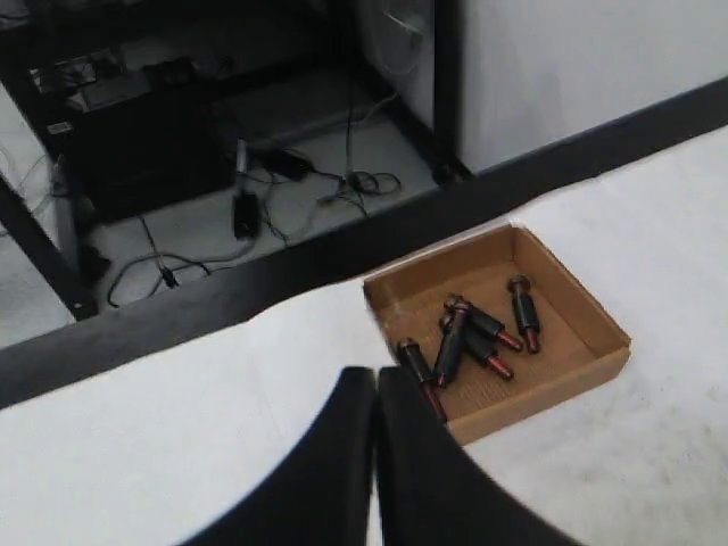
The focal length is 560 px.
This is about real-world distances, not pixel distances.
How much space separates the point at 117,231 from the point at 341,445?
5.961 feet

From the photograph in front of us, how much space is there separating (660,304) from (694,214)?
124mm

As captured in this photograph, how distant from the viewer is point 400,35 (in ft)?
5.511

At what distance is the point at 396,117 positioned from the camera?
1915 millimetres

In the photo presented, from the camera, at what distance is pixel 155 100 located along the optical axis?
147.4 centimetres

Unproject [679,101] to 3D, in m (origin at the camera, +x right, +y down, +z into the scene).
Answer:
(0.374, -0.175, 0.675)

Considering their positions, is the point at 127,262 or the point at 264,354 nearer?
the point at 264,354

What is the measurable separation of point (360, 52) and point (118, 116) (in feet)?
3.015

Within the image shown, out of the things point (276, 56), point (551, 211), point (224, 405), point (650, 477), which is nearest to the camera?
point (650, 477)

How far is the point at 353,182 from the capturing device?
177.5cm

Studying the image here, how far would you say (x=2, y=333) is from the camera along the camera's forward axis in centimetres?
150.3

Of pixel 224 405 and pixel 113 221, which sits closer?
pixel 224 405

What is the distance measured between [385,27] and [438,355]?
1.508 metres

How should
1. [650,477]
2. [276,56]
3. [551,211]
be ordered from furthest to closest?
1. [276,56]
2. [551,211]
3. [650,477]

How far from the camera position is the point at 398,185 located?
5.735ft

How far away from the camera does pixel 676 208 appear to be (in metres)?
0.557

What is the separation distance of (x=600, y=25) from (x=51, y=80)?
1.322 m

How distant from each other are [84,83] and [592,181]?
4.510 feet

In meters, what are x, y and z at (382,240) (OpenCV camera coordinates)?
(0.018, -0.008, 0.567)

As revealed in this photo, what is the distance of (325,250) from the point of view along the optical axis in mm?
564

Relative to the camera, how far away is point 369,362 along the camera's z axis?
470 millimetres

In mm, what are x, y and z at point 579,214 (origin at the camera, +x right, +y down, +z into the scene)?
(214, -35, 564)

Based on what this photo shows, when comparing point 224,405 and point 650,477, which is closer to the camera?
point 650,477
